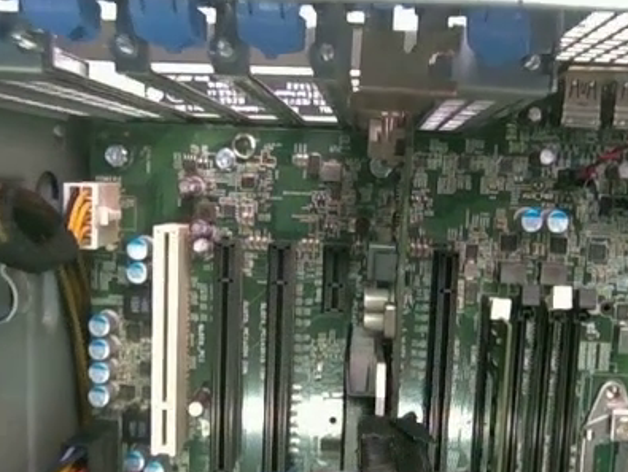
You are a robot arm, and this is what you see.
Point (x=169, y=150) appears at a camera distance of 241 millimeters.
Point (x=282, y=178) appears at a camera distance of 238 millimeters.
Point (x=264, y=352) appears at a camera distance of 243 millimeters.
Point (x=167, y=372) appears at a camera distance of 236 millimeters.
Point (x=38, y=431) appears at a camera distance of 228 millimeters.
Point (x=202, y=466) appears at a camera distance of 247 millimeters.
